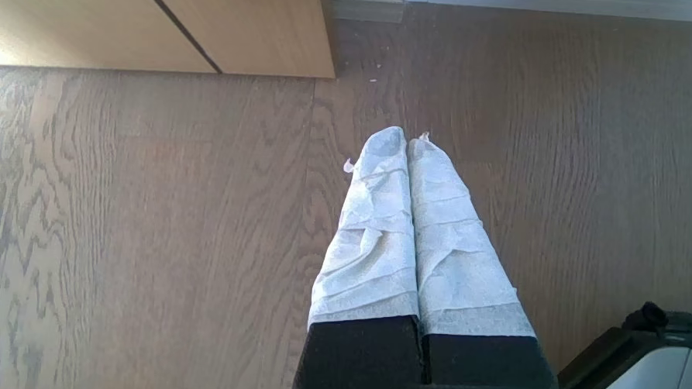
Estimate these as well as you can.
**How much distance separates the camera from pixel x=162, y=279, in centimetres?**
approximately 67.7 cm

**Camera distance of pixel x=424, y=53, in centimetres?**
approximately 70.0 cm

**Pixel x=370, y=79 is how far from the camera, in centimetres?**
approximately 69.9 cm

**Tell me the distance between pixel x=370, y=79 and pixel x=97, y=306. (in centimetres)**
approximately 47.6 cm

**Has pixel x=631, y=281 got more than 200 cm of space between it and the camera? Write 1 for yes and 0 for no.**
0

